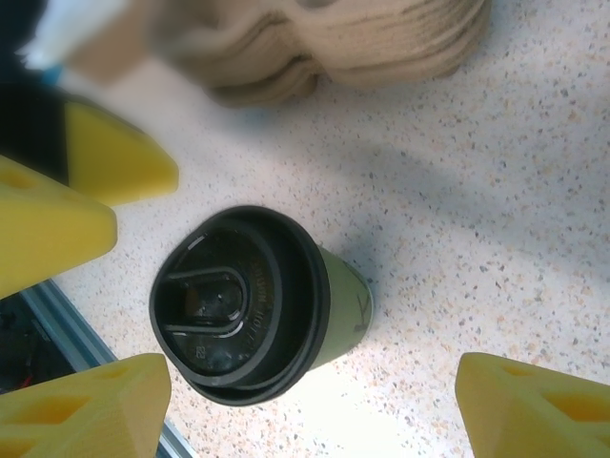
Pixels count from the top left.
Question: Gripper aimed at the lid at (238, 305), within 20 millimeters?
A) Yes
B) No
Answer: B) No

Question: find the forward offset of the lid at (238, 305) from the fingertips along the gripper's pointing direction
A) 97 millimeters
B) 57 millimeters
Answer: B) 57 millimeters

